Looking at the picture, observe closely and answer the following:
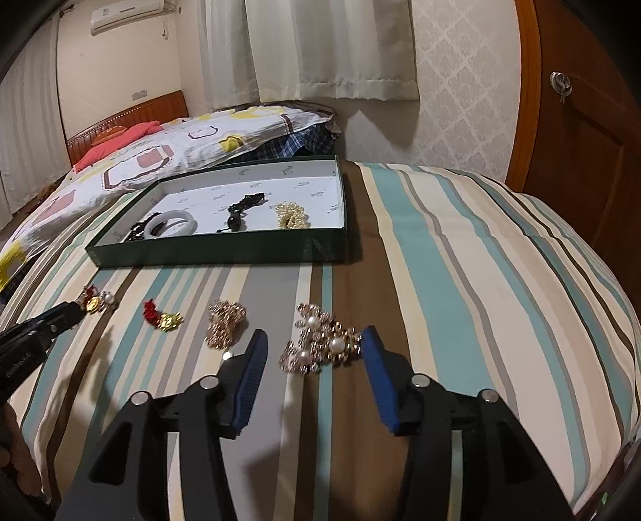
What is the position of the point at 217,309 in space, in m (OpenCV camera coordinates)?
(-0.073, 0.027, 0.177)

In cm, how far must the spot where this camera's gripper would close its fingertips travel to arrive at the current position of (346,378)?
3.2

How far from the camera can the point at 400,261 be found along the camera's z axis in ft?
0.679

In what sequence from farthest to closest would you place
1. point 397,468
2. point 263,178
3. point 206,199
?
point 263,178 > point 206,199 > point 397,468

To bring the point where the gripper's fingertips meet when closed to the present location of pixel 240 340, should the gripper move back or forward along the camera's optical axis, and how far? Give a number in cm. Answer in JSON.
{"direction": "forward", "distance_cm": 3.2}

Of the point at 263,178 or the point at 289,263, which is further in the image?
the point at 263,178

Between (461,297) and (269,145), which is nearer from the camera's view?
(461,297)

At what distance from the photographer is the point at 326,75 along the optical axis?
71.2cm

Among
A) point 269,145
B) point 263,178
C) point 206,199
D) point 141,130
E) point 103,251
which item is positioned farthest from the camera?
point 141,130

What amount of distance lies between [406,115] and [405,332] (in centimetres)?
82.8

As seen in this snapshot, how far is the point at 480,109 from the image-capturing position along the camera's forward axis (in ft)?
1.552

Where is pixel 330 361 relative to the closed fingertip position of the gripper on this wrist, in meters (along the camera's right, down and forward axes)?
(0.010, 0.017, 0.016)

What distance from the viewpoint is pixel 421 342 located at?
5.80 inches

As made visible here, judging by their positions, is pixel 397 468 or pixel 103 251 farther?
pixel 103 251

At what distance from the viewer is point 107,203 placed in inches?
17.81

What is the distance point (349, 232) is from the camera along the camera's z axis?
24.3cm

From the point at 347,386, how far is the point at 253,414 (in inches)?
2.25

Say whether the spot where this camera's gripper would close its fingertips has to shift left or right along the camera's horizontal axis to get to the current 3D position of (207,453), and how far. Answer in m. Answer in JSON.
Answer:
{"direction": "left", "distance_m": 0.026}

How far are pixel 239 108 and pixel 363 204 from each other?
52.78 inches

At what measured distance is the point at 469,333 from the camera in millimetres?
147

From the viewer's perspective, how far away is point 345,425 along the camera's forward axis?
4.49 inches

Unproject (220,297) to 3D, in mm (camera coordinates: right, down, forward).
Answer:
(-76, 19, 192)

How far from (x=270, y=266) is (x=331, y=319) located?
3.28 inches

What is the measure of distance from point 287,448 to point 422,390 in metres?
0.085

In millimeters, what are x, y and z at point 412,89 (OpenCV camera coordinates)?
(323, -598, 576)

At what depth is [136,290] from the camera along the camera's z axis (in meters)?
0.203

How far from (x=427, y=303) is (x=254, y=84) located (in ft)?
4.720
